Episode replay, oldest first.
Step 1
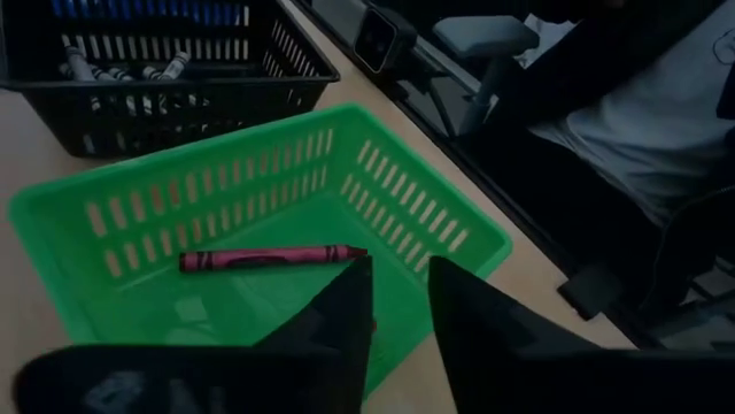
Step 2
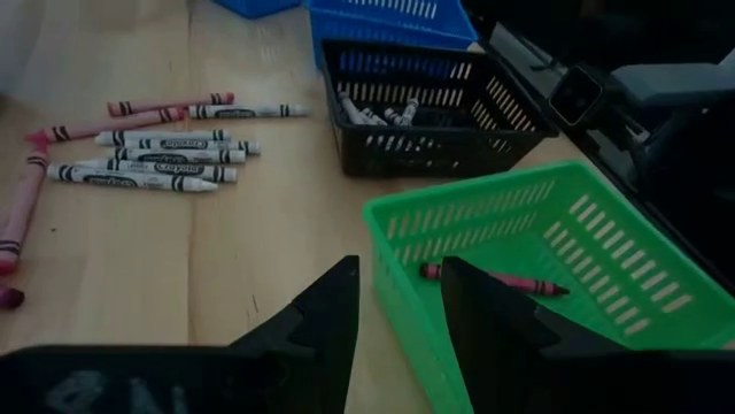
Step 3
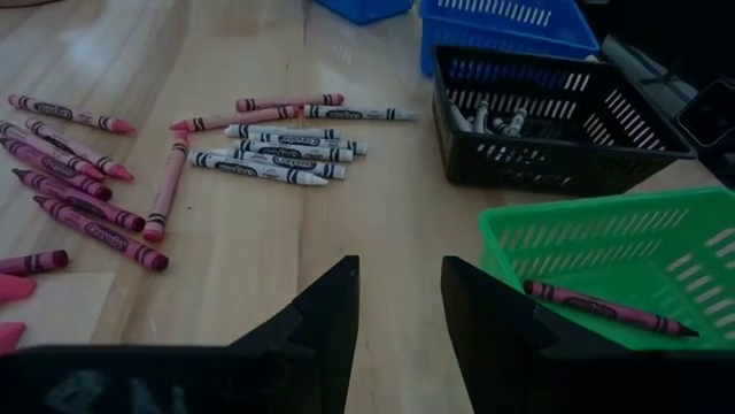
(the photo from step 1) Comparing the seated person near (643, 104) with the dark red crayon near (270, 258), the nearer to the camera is the dark red crayon.
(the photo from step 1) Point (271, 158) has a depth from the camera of 7.1 inches.
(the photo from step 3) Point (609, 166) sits 9.3 inches from the camera.
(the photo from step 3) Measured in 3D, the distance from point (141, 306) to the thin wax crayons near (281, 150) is 5.0 inches.
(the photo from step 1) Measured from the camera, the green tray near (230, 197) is 6.9 inches away.
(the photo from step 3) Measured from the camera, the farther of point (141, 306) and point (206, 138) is point (206, 138).
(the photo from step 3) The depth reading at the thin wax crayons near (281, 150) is 10.1 inches.
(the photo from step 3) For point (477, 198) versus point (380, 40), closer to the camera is point (477, 198).
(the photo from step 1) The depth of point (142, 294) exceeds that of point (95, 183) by 1.3 inches.
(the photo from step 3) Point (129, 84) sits 11.6 inches from the camera.
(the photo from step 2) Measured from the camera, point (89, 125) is 9.5 inches away.
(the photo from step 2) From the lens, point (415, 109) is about 12.0 inches away.
